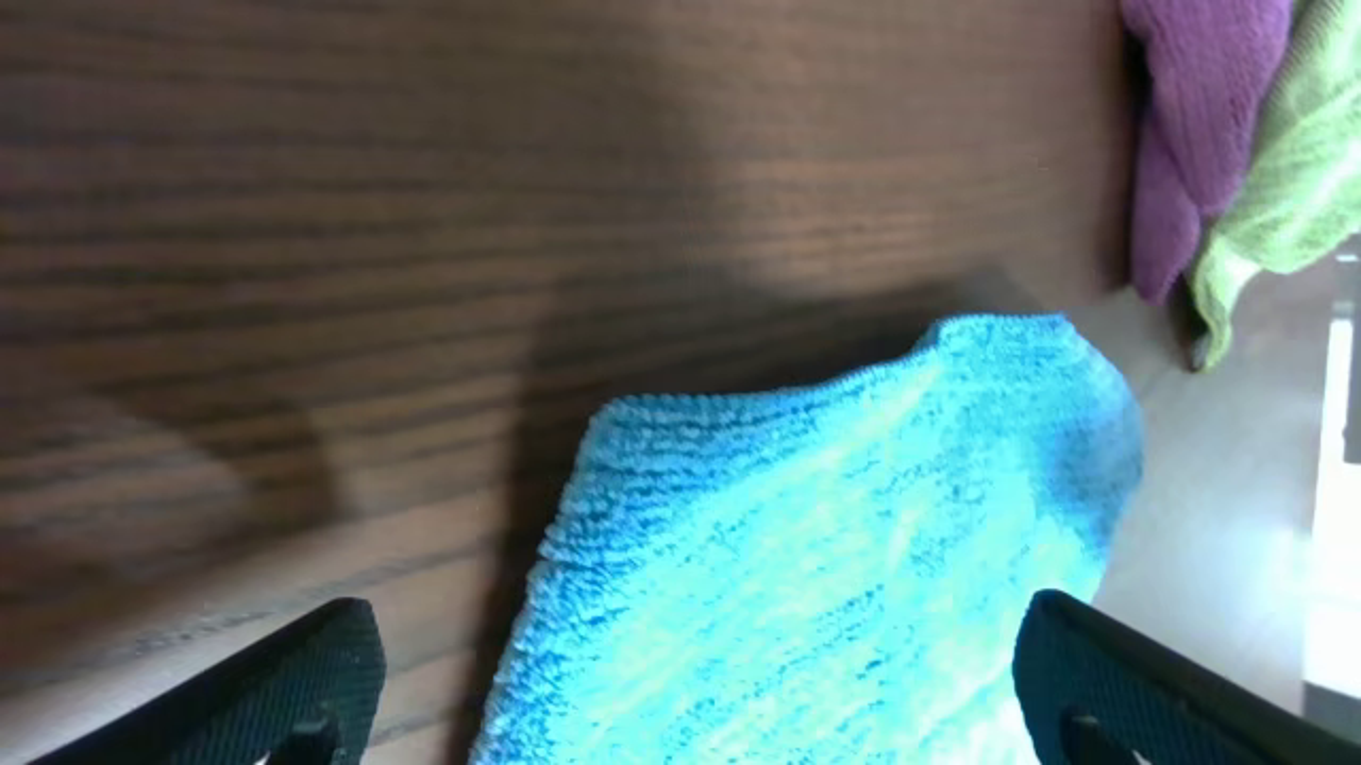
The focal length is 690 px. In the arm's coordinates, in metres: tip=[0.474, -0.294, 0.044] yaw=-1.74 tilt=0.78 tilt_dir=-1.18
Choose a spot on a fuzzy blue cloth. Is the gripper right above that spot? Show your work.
Fuzzy blue cloth: at (811, 540)
Where the gripper would land: (522, 544)
Gap right in the picture ≈ 0.075 m
Gap up in the picture ≈ -0.012 m
Picture right, in the arm's axes = (cos(yaw), sin(yaw)) = (cos(-1.74), sin(-1.74)) = (-0.168, -0.986)
Picture up, in the arm's axes = (-sin(yaw), cos(yaw)) = (0.986, -0.168)
Move = gap right × picture right + gap up × picture up = 0.075 × (-0.168, -0.986) + (-0.012) × (0.986, -0.168) = (-0.024, -0.072) m
Target = tip + move = (0.474, -0.294) + (-0.024, -0.072) = (0.450, -0.366) m
Length of the move = √((-0.024)² + (-0.072)²) = 0.076 m
Lined up (within 0.02 m)? 0.076 ≥ 0.02, so no
